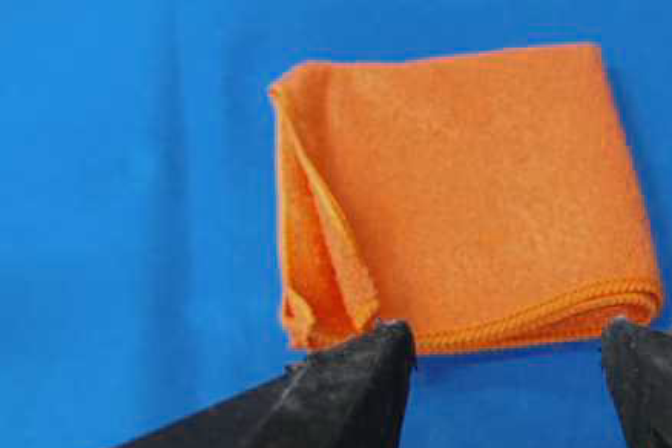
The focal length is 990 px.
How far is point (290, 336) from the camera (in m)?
0.363
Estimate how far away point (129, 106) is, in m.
0.461
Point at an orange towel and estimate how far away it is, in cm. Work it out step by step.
Position in the image: (459, 194)
Endpoints: (280, 213), (637, 190)
Size in the image = sqrt((637 - 280)^2 + (213 - 190)^2) = 358 px
Physical size ≈ 14.0 cm
Distance from the camera = focal length * physical size / size in the image = 990 * 14.0 / 358 = 38.7 cm
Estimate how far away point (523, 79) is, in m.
0.435
